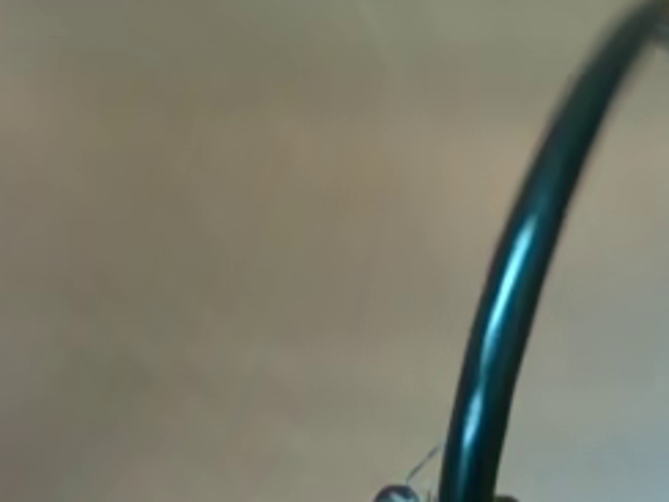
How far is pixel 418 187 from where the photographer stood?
0.444 metres

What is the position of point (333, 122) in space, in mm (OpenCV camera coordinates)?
(1, -71, 489)

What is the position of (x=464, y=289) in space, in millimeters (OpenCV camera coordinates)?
(60, 17, 401)

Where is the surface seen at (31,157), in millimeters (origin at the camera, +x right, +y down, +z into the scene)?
(-186, -59, 588)

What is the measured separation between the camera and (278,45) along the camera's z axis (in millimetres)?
449

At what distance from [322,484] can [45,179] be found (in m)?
0.290

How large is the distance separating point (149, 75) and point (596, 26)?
0.264 m

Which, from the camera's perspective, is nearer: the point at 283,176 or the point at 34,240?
the point at 283,176

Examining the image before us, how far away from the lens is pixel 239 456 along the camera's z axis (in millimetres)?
406

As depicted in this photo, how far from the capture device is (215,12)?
444 mm

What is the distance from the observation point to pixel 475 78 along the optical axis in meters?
0.416

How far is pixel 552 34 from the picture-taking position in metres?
0.372

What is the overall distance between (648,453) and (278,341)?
180 millimetres

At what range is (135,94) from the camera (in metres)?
0.538

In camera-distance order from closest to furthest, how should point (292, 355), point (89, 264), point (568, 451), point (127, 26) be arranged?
point (568, 451), point (292, 355), point (127, 26), point (89, 264)

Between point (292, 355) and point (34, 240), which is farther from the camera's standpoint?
point (34, 240)

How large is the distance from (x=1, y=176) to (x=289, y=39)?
0.242 meters

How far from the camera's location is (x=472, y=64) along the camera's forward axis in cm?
40.9

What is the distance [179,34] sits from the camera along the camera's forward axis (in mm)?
469

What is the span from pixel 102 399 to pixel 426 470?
0.590 ft

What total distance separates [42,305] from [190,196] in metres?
0.097

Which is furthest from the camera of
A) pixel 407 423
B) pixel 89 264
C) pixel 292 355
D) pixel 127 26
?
pixel 89 264

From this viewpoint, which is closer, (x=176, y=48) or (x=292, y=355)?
(x=292, y=355)
